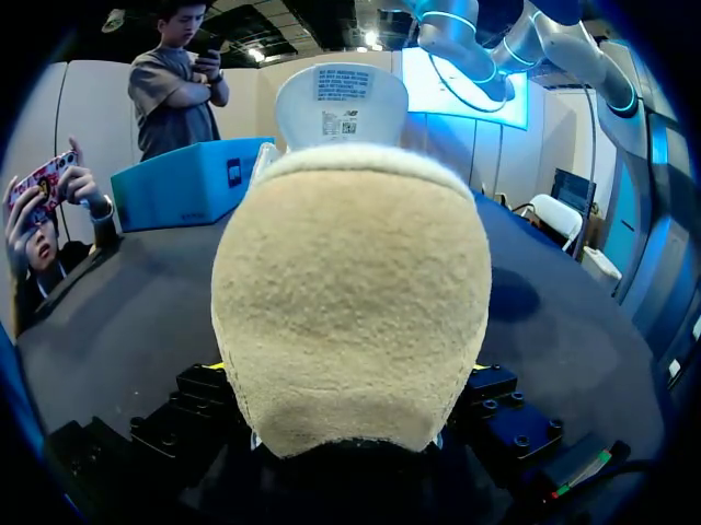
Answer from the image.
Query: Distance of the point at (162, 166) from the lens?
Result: 27.5 centimeters.
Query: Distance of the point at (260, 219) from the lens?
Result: 4.3 centimeters.
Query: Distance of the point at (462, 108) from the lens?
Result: 131.4 centimeters.
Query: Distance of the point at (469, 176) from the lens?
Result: 185.5 centimeters.
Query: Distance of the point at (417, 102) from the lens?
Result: 151.4 centimeters.
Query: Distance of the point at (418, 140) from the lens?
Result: 186.3 centimeters.
